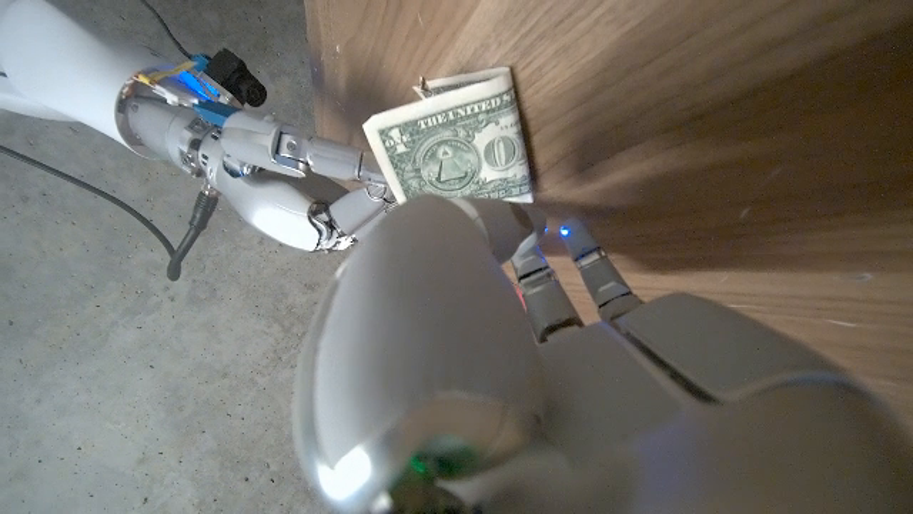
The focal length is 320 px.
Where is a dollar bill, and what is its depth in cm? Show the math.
Pixel: (445, 140)
Edges: (375, 155), (520, 134)
Apparent span = √((520 − 375)² + (155 − 134)²) = 147 px
Physical span ≈ 7.7 cm
Depth = focal length × physical span ÷ apparent span = 320 × 7.7 ÷ 147 = 16.8 cm
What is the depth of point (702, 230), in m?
0.13
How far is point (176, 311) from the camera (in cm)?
73.8
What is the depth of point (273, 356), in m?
0.81
